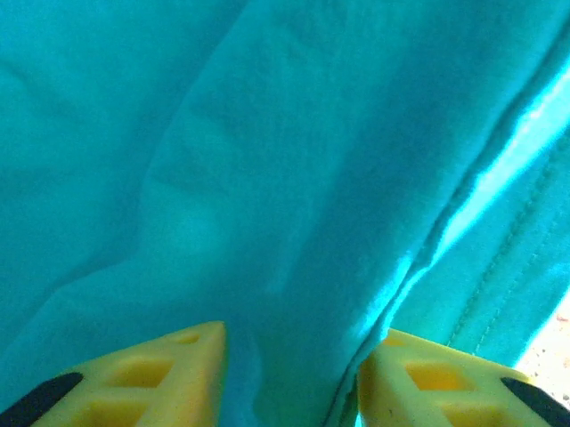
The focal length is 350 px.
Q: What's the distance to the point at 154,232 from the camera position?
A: I'd estimate 11.9 cm.
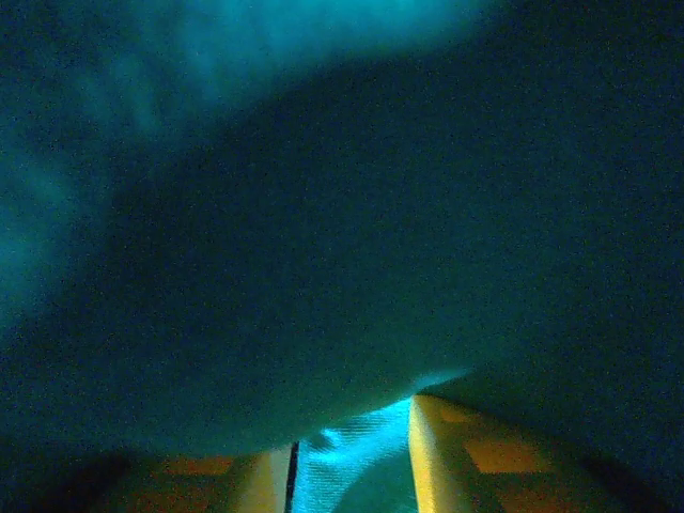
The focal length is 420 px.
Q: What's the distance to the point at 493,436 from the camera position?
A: I'd estimate 7.1 cm.
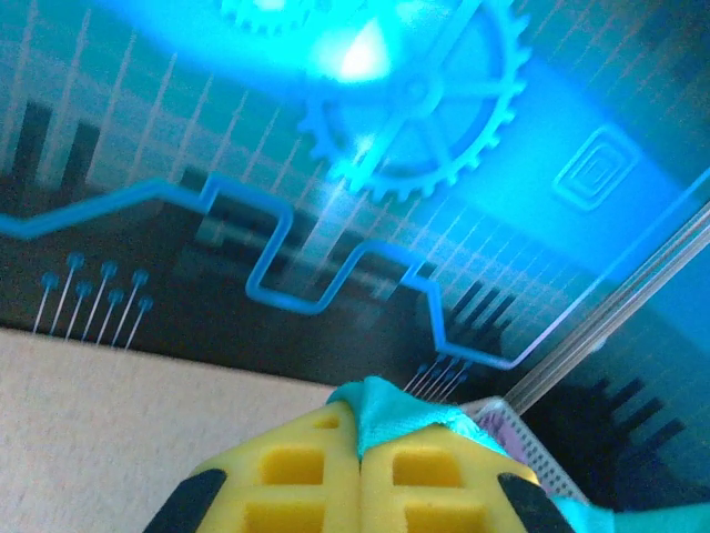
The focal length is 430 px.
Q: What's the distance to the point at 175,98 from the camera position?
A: I'd estimate 44.1 cm.
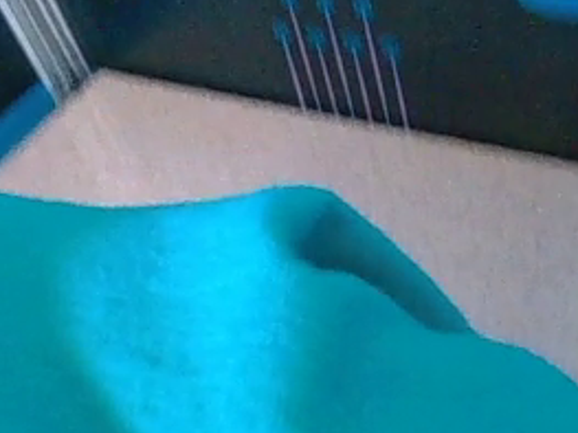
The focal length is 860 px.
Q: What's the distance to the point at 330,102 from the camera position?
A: I'd estimate 78.1 cm.
